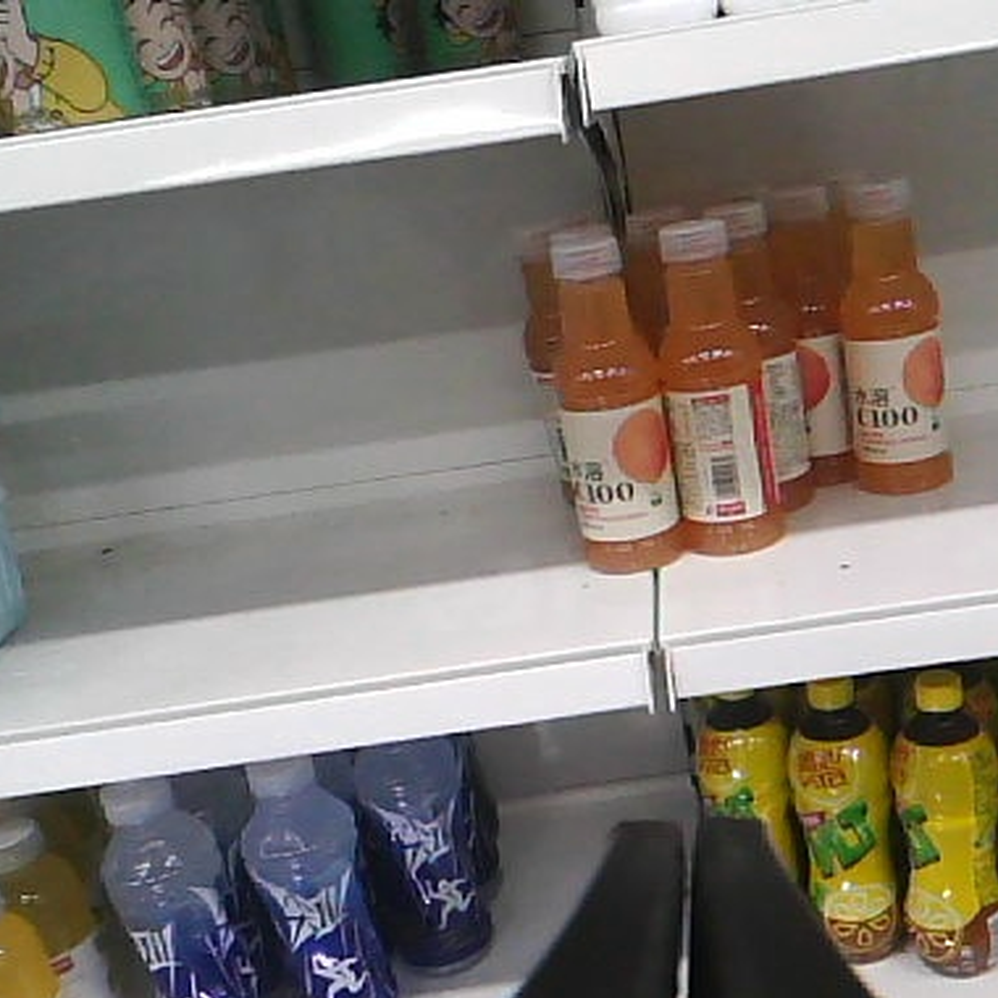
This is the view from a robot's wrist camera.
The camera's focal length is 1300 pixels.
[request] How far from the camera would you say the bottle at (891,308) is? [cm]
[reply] roughly 81.6 centimetres
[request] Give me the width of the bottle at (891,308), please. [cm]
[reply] roughly 5.9 centimetres
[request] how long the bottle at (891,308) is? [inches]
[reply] roughly 7.7 inches
